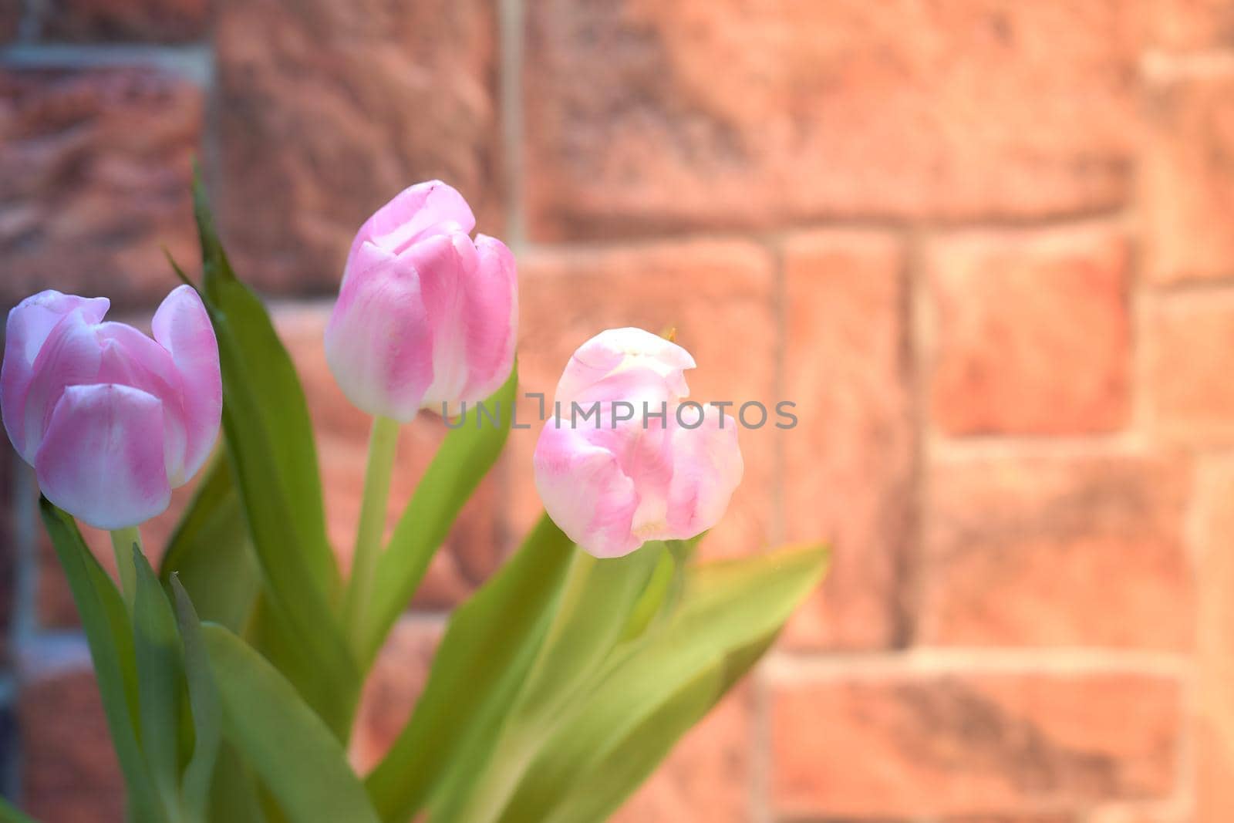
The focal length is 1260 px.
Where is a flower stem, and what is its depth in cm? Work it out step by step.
Location: (370, 526)
Edges: (353, 647), (388, 417)
Apparent size = sqrt((388 - 353)**2 + (647 - 417)**2) = 233 px
True size ~ 5.5 cm
Distance = focal length * true size / apparent size = 1260 * 5.5 / 233 = 29.7 cm
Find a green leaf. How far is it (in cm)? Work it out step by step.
Location: (278, 480)
Edges: (199, 179), (342, 736)
Apparent size = sqrt((342 - 199)**2 + (736 - 179)**2) = 575 px
True size ~ 13.8 cm
Distance = focal length * true size / apparent size = 1260 * 13.8 / 575 = 30.2 cm
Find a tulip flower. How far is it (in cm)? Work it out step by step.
Location: (415, 335)
Edges: (352, 632), (448, 187)
Apparent size = sqrt((448 - 352)**2 + (632 - 187)**2) = 455 px
True size ~ 9.6 cm
Distance = focal length * true size / apparent size = 1260 * 9.6 / 455 = 26.6 cm
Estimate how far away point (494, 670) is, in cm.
31.3
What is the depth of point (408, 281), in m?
0.258
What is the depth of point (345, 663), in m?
0.308
